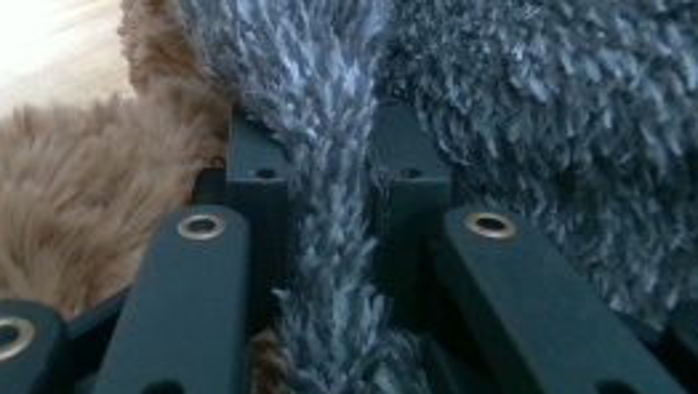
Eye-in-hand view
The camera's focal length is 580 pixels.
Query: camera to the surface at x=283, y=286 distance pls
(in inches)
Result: It's about 3.5 in away.
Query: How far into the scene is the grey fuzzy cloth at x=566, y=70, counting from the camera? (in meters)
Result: 0.101 m, roughly.
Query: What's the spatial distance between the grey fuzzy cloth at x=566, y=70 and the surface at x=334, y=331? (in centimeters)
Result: My estimate is 5.9 cm.
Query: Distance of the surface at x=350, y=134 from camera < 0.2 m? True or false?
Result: True
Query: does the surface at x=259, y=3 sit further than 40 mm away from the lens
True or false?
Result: True
